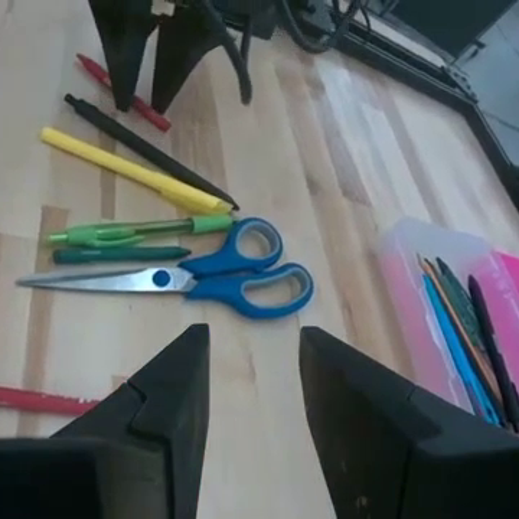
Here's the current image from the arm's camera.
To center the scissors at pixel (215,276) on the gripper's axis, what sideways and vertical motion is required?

0.8 cm to the left, then 6.0 cm down

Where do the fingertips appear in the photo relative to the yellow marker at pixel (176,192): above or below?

Below

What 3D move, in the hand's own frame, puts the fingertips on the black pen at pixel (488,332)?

22.7 cm to the right, then 14.2 cm down, then 25.8 cm forward

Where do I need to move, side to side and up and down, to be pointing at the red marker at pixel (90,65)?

10.3 cm to the left, then 7.0 cm up

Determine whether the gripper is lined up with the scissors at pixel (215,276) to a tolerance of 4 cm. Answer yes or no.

No

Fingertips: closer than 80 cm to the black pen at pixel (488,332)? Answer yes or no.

Yes

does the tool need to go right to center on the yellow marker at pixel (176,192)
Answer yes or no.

No

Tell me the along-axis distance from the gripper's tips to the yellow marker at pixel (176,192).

22.3 cm

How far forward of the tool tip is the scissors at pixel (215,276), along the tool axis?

18.4 cm

